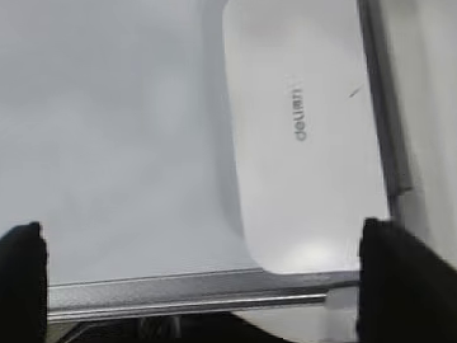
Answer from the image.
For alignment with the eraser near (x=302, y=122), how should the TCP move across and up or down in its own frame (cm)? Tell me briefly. You'd move 4.7 centimeters right and 3.3 centimeters down.
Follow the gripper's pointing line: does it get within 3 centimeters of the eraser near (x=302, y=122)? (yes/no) No.
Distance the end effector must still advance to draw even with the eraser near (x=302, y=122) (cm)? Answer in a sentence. The fingertips would draw even with the eraser near (x=302, y=122) after a forward move of 14.2 centimeters.
